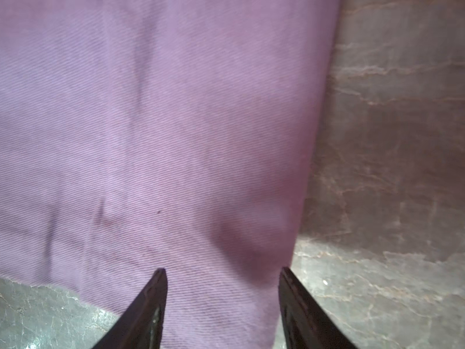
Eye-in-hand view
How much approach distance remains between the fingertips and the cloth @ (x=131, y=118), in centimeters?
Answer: About 6.1 cm, forward only.
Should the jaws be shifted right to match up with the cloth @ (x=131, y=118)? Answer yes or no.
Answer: No.
